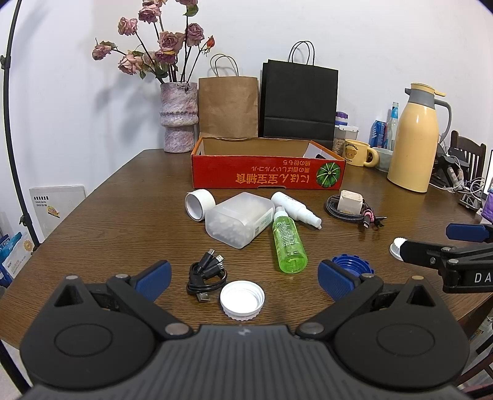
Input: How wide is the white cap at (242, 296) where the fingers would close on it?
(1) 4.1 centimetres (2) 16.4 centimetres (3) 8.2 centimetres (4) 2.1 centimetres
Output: 1
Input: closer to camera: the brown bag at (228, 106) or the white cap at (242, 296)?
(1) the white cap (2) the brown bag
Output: 1
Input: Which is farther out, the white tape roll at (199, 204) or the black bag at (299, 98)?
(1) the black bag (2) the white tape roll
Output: 1
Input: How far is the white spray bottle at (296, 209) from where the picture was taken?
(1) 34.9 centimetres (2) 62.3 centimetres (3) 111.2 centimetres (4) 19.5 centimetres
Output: 1
